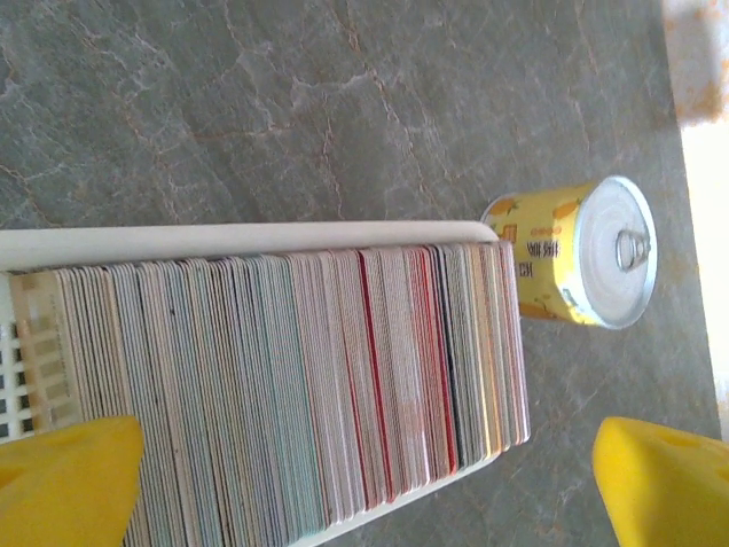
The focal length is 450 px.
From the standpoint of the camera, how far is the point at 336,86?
20.3 centimetres

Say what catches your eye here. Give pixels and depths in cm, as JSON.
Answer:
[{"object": "yellow can", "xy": [582, 257], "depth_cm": 20.2}, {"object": "white tray", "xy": [227, 240], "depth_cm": 13.5}]

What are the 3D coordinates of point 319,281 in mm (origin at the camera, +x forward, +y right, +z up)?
(135, -14, -2)

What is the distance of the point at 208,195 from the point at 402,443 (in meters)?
0.116

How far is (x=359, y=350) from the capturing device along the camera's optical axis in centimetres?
14.2

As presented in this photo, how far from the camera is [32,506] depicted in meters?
0.065

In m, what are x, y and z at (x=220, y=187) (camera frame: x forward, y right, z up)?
(0.175, -0.056, 0.034)

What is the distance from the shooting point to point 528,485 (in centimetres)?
27.5

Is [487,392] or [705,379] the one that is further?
[705,379]

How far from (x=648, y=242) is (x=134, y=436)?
248 millimetres

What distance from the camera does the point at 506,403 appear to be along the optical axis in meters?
0.179

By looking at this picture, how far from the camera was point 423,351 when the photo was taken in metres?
0.156

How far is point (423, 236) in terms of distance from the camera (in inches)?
6.86

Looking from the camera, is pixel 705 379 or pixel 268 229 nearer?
pixel 268 229

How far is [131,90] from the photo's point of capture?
158mm

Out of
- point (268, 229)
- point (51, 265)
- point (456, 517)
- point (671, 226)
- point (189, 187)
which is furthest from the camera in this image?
point (671, 226)

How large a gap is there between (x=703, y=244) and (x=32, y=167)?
486mm

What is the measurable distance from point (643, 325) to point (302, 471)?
326 millimetres
